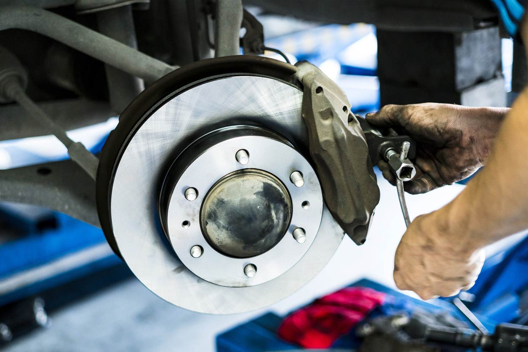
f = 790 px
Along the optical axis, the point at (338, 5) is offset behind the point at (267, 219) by 367 millimeters.
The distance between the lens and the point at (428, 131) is 690 millimeters.
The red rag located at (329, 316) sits 1222 millimeters from the camera.
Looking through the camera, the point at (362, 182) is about 625 millimeters away.
